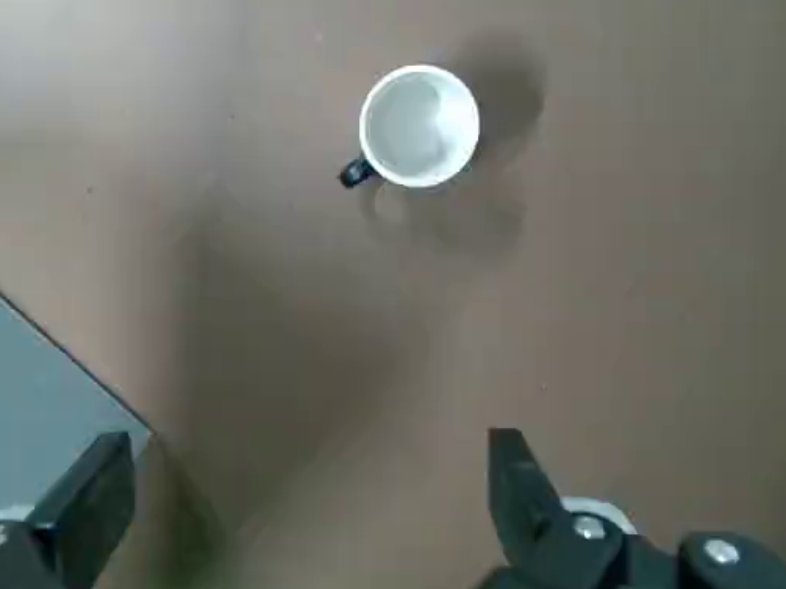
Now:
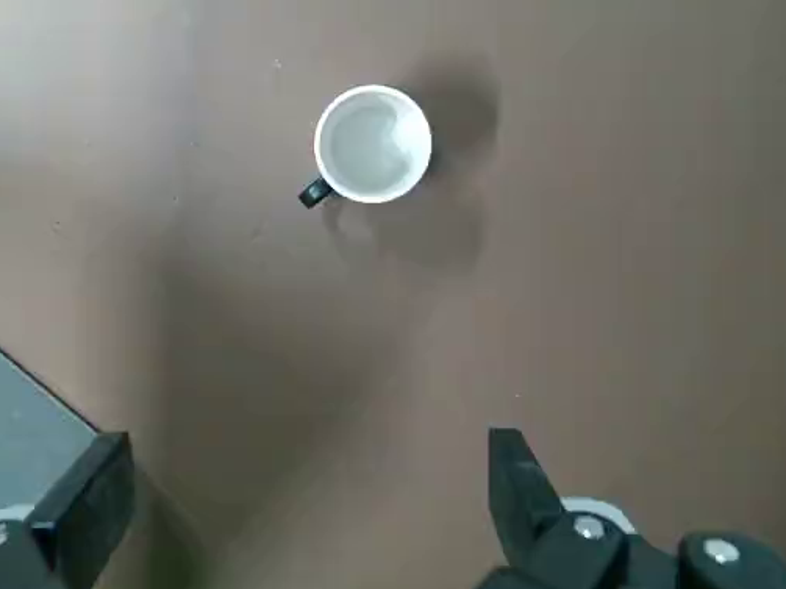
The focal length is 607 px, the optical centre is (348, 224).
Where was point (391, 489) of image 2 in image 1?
[412, 475]
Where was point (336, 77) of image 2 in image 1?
[380, 55]
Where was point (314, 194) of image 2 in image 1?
[355, 175]
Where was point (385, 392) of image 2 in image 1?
[412, 378]
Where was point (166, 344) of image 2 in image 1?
[193, 319]
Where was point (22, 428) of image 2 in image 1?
[46, 397]
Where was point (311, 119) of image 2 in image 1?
[358, 97]
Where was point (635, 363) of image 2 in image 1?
[666, 361]
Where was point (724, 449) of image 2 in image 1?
[749, 452]
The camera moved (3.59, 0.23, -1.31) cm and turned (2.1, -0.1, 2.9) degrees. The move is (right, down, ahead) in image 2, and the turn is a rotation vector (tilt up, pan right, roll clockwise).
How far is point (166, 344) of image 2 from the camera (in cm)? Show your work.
In image 1: (193, 319)
Lens distortion: small
Corrected for the turn = (193, 319) rotated by (-2.1, 0.1, -2.9) degrees = (199, 350)
Shift in x = 199 - 166 = 33 px
Pixels from centre = 199 - 348 = -149 px
Depth = (focal length * move right - pixels from centre * move ahead) / shift = (607 * 3.59 - (-149) * (-1.31)) / 33 = (2179.13 - 195.19) / 33 = 1983.94 / 33 = 60.1 cm
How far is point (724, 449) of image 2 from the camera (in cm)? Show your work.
In image 1: (749, 452)
Lens distortion: small
Corrected for the turn = (749, 452) rotated by (-2.1, 0.1, -2.9) degrees = (768, 457)
Shift in x = 768 - 724 = 44 px
Pixels from centre = 768 - 348 = 420 px
Depth = (focal length * move right - pixels from centre * move ahead) / shift = (607 * 3.59 - 420 * (-1.31)) / 44 = (2179.13 - (-550.2)) / 44 = 2729.33 / 44 = 62.0 cm
